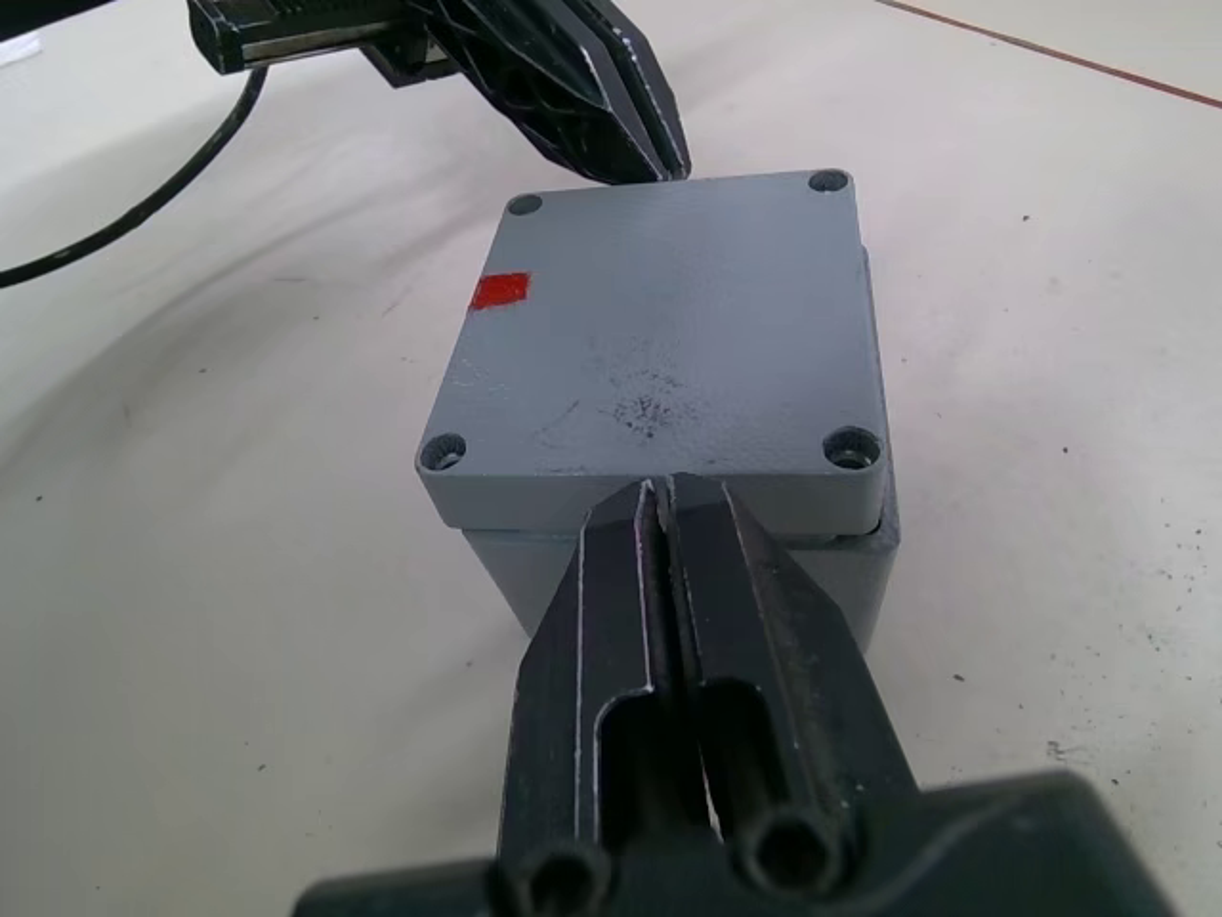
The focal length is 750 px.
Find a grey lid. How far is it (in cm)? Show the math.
Position in the image: (690, 333)
Opposite edges: (455, 353), (875, 353)
Apparent size = 875 - 455 = 420 px
Actual size ≈ 6.6 cm
Distance from the camera = focal length * actual size / apparent size = 750 * 6.6 / 420 = 11.8 cm
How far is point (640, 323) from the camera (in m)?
0.121
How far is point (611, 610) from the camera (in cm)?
7.5
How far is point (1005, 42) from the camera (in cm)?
29.2
